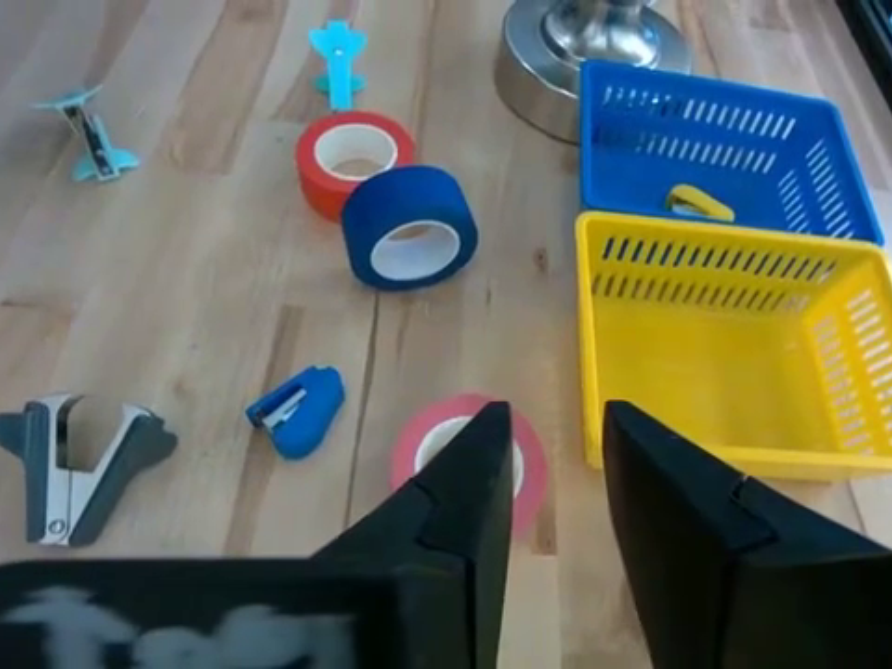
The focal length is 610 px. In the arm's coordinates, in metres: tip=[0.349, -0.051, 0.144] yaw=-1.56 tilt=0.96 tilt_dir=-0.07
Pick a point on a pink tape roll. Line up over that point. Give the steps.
Pink tape roll: at (432, 428)
Going straight down, the gripper lands at: (496, 601)
Offset right in the picture ≈ -0.029 m
Offset up in the picture ≈ 0.059 m
Picture right, in the arm's axes = (cos(yaw), sin(yaw)) = (cos(-1.56), sin(-1.56)) = (0.011, -1.000)
Picture up, in the arm's axes = (-sin(yaw), cos(yaw)) = (1.000, 0.011)
Move = offset right × picture right + offset up × picture up = -0.029 × (0.011, -1.000) + 0.059 × (1.000, 0.011) = (0.059, 0.030) m
New position = tip + move = (0.349, -0.051) + (0.059, 0.030) = (0.408, -0.021) m
Distance to move = √(0.059² + 0.030²) = 0.066 m
Lined up already (within 0.02 m)? 0.066 ≥ 0.02, so no
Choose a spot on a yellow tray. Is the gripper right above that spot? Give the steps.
Yellow tray: at (746, 331)
Going straight down, the gripper lands at: (496, 601)
Offset right in the picture ≈ 0.130 m
Offset up in the picture ≈ 0.136 m
Picture right, in the arm's axes = (cos(yaw), sin(yaw)) = (cos(-1.56), sin(-1.56)) = (0.011, -1.000)
Picture up, in the arm's axes = (-sin(yaw), cos(yaw)) = (1.000, 0.011)
Move = offset right × picture right + offset up × picture up = 0.130 × (0.011, -1.000) + 0.136 × (1.000, 0.011) = (0.137, -0.129) m
New position = tip + move = (0.349, -0.051) + (0.137, -0.129) = (0.486, -0.180) m
Distance to move = √(0.137² + (-0.129)²) = 0.188 m
Lined up (within 0.02 m)? 0.188 ≥ 0.02, so no
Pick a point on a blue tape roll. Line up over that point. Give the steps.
Blue tape roll: at (407, 201)
Going straight down, the gripper lands at: (496, 601)
Offset right in the picture ≈ -0.046 m
Offset up in the picture ≈ 0.148 m
Picture right, in the arm's axes = (cos(yaw), sin(yaw)) = (cos(-1.56), sin(-1.56)) = (0.011, -1.000)
Picture up, in the arm's axes = (-sin(yaw), cos(yaw)) = (1.000, 0.011)
Move = offset right × picture right + offset up × picture up = -0.046 × (0.011, -1.000) + 0.148 × (1.000, 0.011) = (0.147, 0.048) m
New position = tip + move = (0.349, -0.051) + (0.147, 0.048) = (0.496, -0.003) m
Distance to move = √(0.147² + 0.048²) = 0.155 m
Lined up already (within 0.02 m)? 0.155 ≥ 0.02, so no
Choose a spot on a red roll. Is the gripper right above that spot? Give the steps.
Red roll: at (357, 136)
Going straight down, the gripper lands at: (496, 601)
Offset right in the picture ≈ -0.083 m
Offset up in the picture ≈ 0.227 m
Picture right, in the arm's axes = (cos(yaw), sin(yaw)) = (cos(-1.56), sin(-1.56)) = (0.011, -1.000)
Picture up, in the arm's axes = (-sin(yaw), cos(yaw)) = (1.000, 0.011)
Move = offset right × picture right + offset up × picture up = -0.083 × (0.011, -1.000) + 0.227 × (1.000, 0.011) = (0.226, 0.085) m
New position = tip + move = (0.349, -0.051) + (0.226, 0.085) = (0.575, 0.034) m
Distance to move = √(0.226² + 0.085²) = 0.241 m
Lined up (within 0.02 m)? 0.241 ≥ 0.02, so no
